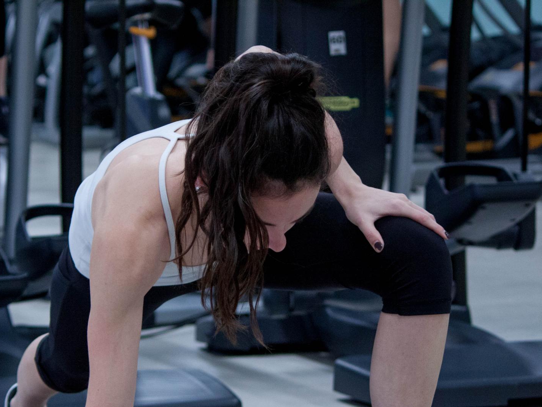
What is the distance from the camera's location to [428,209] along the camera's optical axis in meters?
4.38

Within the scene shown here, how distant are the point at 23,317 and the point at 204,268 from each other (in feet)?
10.7

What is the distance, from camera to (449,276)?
2.54 metres

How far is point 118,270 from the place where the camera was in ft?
6.62

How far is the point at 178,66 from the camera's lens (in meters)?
14.7

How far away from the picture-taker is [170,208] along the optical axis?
2.10m

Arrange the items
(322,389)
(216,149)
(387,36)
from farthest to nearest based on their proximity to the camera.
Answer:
1. (387,36)
2. (322,389)
3. (216,149)

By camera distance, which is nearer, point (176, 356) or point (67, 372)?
point (67, 372)

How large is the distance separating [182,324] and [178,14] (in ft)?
4.46

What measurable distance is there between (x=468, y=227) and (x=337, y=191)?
157 cm

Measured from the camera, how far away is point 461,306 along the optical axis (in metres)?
5.00

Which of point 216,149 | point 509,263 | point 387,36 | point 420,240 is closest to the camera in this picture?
point 216,149

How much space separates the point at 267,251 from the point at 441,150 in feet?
34.1

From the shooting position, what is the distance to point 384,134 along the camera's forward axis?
4.77 meters

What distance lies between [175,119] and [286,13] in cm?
949

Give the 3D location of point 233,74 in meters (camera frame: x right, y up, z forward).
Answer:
(-0.05, 0.16, 2.10)

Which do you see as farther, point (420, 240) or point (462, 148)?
point (462, 148)

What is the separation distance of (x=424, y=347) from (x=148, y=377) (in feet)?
4.92

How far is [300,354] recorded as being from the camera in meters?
4.88

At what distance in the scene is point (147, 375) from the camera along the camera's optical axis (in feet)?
12.8

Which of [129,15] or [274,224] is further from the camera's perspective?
[129,15]

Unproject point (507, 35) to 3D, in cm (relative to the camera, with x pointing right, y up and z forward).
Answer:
(190, 134, 1349)

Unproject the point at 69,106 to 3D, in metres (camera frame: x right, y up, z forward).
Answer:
(-0.56, 0.27, 4.70)
